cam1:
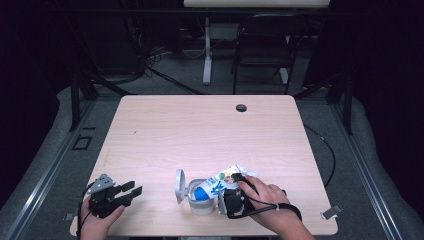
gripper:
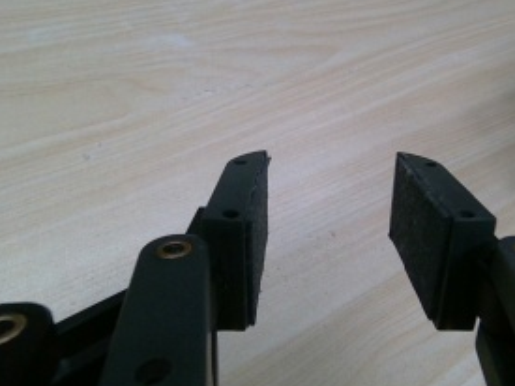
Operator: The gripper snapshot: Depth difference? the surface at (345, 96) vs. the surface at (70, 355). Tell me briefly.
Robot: Close to 14.9 centimetres.
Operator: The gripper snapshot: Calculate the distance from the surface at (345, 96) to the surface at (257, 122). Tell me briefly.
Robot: Around 5.4 centimetres.
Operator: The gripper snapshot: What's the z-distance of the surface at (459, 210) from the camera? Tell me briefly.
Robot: Close to 7.8 centimetres.
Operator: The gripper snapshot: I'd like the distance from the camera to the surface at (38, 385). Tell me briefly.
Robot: 5.9 centimetres or so.
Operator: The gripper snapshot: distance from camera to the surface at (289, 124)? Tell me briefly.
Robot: It's roughly 20.2 centimetres from the lens.
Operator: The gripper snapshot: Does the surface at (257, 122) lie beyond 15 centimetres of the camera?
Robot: Yes
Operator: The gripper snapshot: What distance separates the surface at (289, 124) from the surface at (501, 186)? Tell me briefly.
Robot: Best guess: 11.3 centimetres.
